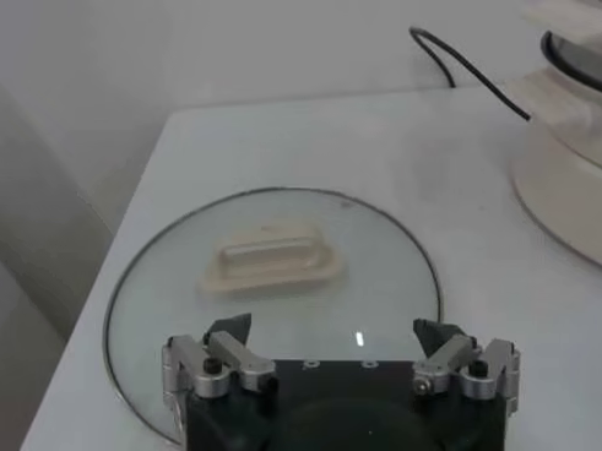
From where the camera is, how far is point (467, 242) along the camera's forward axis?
383mm

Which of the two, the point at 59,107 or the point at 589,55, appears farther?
the point at 59,107

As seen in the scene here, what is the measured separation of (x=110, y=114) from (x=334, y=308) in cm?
50.2

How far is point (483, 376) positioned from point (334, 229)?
10.03 inches

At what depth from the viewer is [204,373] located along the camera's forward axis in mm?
152

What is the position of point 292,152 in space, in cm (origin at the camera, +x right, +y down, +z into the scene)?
(-1.1, -9.4, 52.1)

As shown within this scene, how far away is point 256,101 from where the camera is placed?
63.8 cm

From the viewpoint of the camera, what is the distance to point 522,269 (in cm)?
35.4

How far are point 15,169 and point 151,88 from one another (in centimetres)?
28.0

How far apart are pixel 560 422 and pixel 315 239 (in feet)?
0.68

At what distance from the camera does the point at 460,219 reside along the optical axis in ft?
1.34

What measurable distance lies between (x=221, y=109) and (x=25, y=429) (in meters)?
0.60

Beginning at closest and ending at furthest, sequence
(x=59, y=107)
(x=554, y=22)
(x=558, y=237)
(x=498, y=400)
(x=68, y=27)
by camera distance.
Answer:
(x=498, y=400) → (x=554, y=22) → (x=558, y=237) → (x=68, y=27) → (x=59, y=107)

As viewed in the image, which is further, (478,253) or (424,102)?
(424,102)

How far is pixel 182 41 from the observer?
57.4 cm

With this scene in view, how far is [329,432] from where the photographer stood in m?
0.12

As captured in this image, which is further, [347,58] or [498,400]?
[347,58]

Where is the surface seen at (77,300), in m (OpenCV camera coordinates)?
(-0.487, 0.164, 0.889)

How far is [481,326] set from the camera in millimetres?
313

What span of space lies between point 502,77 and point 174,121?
0.53 metres

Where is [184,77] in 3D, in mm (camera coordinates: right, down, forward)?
(-173, -220, 606)

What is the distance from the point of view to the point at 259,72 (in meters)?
0.61

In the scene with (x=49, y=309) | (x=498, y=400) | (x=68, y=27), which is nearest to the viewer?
(x=498, y=400)
